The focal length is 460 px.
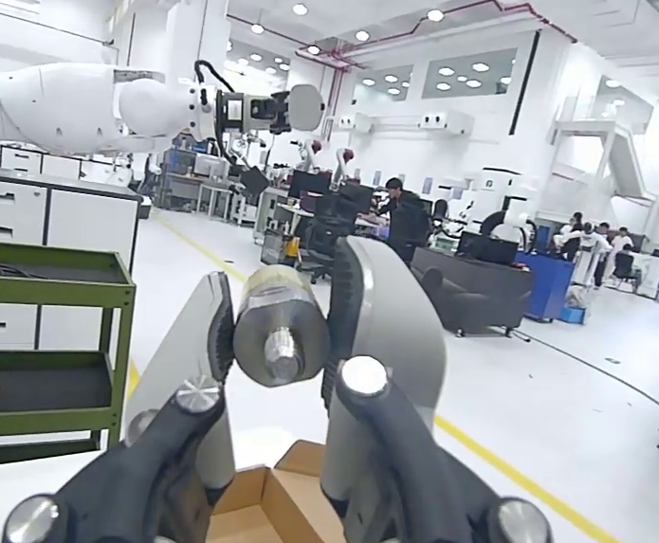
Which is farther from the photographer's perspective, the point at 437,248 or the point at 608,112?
the point at 608,112

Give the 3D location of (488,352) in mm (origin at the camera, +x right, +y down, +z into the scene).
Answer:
(1183, 606, 3435)

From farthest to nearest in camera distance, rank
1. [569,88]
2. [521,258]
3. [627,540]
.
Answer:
[569,88]
[521,258]
[627,540]

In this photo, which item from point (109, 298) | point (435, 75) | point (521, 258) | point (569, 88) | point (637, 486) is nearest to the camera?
point (109, 298)

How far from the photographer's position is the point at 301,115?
1.994ft

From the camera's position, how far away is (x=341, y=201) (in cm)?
463.3

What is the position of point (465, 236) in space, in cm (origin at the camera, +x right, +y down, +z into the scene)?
(118.6, -31.4, 406.1)

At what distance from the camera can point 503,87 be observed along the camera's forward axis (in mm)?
6677

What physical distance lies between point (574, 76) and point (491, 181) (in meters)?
3.493

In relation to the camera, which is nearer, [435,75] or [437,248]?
[437,248]

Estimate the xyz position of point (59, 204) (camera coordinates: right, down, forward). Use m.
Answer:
(-1.050, -0.263, 1.686)

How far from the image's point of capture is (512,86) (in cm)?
654.5

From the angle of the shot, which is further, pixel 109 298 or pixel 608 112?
pixel 608 112

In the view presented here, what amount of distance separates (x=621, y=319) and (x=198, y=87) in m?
6.074

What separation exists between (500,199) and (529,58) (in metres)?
3.678

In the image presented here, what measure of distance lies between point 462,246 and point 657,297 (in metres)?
4.282

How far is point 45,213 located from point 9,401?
88.4 centimetres

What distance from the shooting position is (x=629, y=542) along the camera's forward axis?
1623mm

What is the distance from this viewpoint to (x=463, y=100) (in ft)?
22.618

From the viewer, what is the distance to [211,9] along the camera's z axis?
497.0cm

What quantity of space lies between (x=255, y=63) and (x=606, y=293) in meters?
6.262

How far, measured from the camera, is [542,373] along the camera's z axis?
10.473 feet

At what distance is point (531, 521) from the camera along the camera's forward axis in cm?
7.1
